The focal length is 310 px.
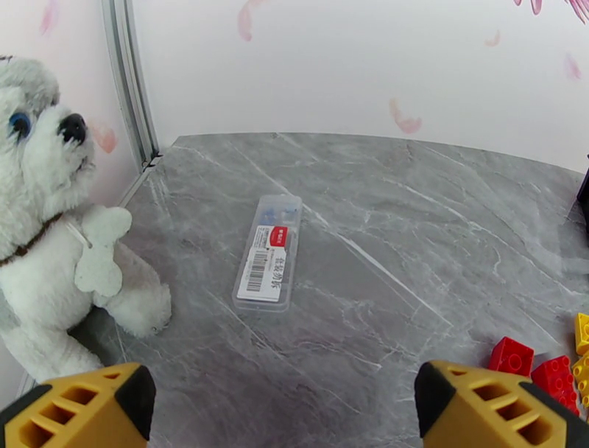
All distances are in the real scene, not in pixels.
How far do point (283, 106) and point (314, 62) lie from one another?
0.268 ft

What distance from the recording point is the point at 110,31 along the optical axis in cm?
31.2

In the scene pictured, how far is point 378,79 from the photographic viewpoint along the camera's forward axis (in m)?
0.376

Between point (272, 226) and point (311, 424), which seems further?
point (272, 226)

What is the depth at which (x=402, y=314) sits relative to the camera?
21.6cm

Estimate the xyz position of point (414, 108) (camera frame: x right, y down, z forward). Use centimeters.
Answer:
(18.8, -17.8, 39.6)

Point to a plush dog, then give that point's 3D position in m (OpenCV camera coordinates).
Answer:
(43, 243), at (-0.132, 0.007, 0.127)

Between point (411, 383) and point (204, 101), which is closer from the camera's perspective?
point (411, 383)

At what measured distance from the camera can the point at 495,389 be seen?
64mm

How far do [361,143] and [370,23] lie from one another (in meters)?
0.176

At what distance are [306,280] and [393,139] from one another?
288 millimetres

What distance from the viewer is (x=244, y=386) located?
0.595ft

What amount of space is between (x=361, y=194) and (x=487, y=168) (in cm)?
22.2

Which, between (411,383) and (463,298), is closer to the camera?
(411,383)

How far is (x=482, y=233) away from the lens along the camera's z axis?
0.274 m

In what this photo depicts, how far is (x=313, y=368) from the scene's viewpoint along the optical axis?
0.190 metres

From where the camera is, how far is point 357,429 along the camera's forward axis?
0.509ft

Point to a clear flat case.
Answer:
(269, 253)

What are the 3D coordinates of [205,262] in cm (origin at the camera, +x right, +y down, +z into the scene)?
(-7.0, 2.7, 26.3)
